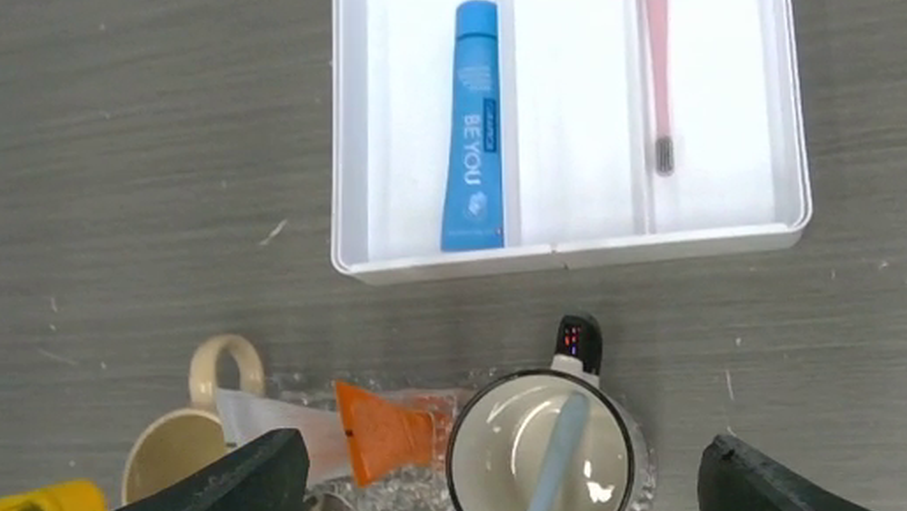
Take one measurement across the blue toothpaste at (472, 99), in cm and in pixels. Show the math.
Real size ≈ 15.0 cm
Opposite edges: (472, 0), (472, 249)
Size in the image = 249 − 0 = 249 px
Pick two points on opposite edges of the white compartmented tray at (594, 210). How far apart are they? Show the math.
Real size ≈ 27.6 cm
Opposite edges: (335, 103), (798, 103)
Size in the image = 798 − 335 = 463 px
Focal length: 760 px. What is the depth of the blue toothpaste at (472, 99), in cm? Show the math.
Depth = focal length × real size ÷ size in the image = 760 × 15.0 ÷ 249 = 45.8 cm
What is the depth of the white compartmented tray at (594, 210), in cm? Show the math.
Depth = focal length × real size ÷ size in the image = 760 × 27.6 ÷ 463 = 45.3 cm
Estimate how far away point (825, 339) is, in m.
0.419
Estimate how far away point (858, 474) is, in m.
0.407
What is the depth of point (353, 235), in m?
0.474
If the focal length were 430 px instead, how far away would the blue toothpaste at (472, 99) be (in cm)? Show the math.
Depth = focal length × real size ÷ size in the image = 430 × 15.0 ÷ 249 = 25.9 cm
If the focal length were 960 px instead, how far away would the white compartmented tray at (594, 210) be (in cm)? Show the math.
Depth = focal length × real size ÷ size in the image = 960 × 27.6 ÷ 463 = 57.2 cm
